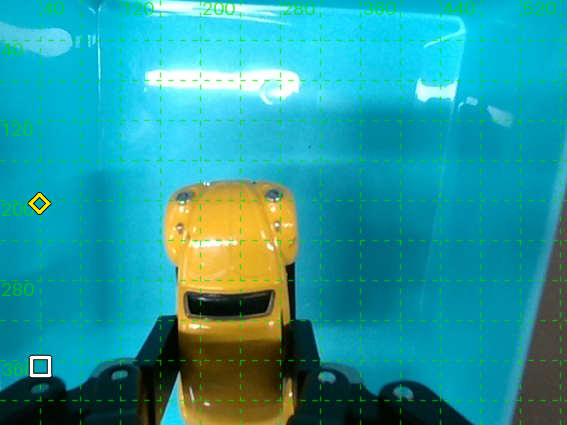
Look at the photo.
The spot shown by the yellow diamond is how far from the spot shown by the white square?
88mm
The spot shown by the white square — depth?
224mm
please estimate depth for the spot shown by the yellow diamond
212mm
